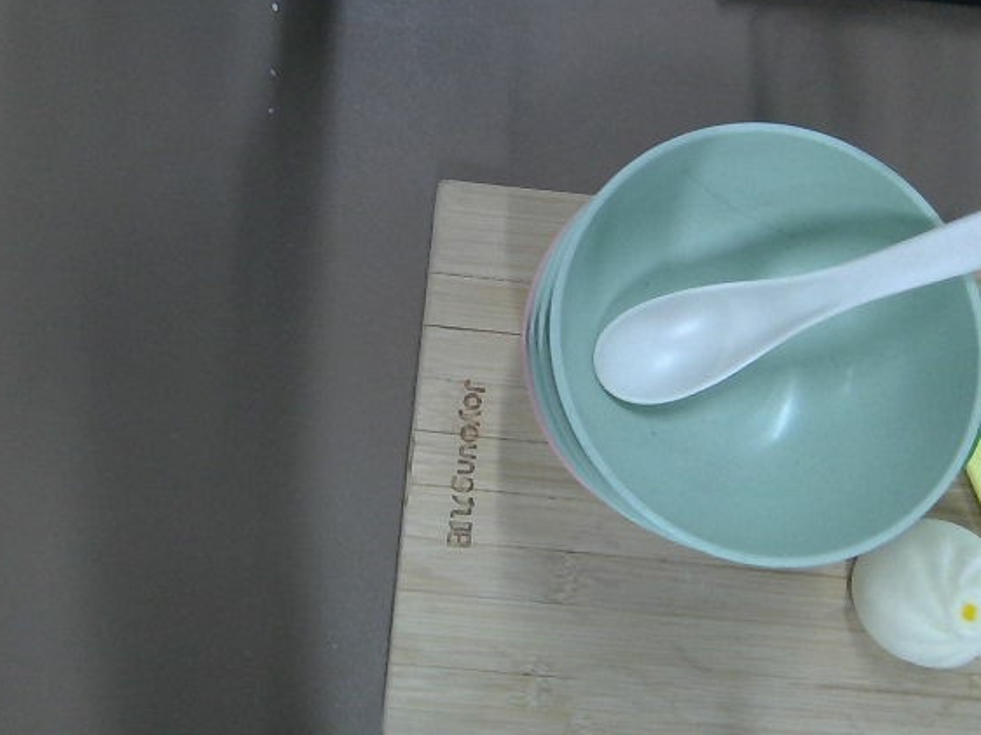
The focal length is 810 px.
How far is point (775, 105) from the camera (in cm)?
36.5
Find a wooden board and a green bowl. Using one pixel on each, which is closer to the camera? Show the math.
Wooden board: at (552, 620), depth ≈ 34.2 cm
Green bowl: at (824, 447), depth ≈ 28.1 cm
Depths: 28.1 < 34.2
Answer: green bowl
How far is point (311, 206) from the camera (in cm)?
35.4
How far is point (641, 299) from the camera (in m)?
0.298
